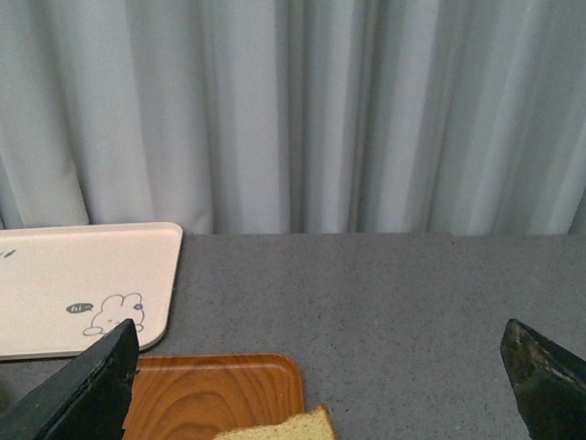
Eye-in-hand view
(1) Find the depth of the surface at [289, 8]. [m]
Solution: About 0.563 m.
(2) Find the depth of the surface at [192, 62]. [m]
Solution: About 0.573 m.
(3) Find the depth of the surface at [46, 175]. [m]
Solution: About 0.619 m.
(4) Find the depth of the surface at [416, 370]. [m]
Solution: About 0.454 m.
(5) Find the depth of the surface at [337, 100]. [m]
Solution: About 0.612 m.
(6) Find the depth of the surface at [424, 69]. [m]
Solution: About 0.593 m.
